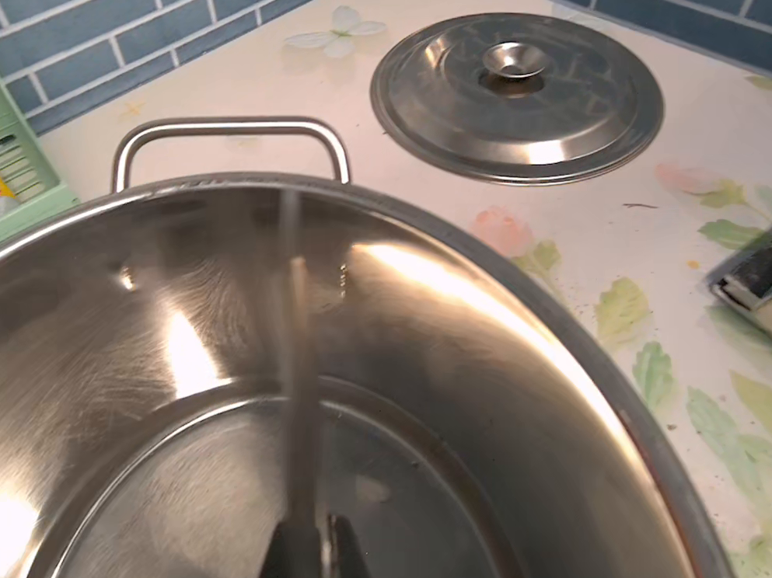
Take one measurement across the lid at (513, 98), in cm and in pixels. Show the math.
Real size ~ 25.8 cm
Endpoints: (372, 98), (661, 98)
Apparent size = 661 - 372 = 289 px
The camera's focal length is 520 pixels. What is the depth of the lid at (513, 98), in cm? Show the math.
Depth = focal length * real size / apparent size = 520 * 25.8 / 289 = 46.4 cm
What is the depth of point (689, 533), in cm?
12.0
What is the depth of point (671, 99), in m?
0.47
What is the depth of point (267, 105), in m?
0.53
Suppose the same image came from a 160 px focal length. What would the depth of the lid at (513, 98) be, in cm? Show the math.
Depth = focal length * real size / apparent size = 160 * 25.8 / 289 = 14.3 cm
